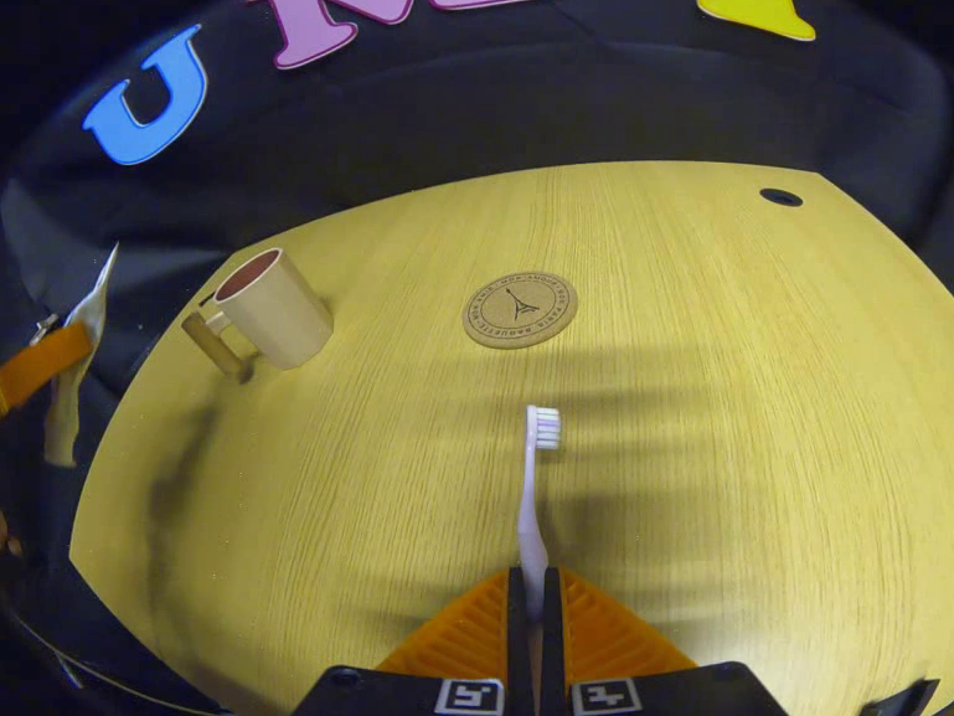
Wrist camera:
**Question:** Nudging the beige cup so it sits further from the image's vertical centre line means moving it which way, left or right?
**Answer:** Left

**Question:** Suppose the beige cup gets flicked horizontally so it crosses the whole picture before leaving. Does it go right or left?
**Answer:** Right

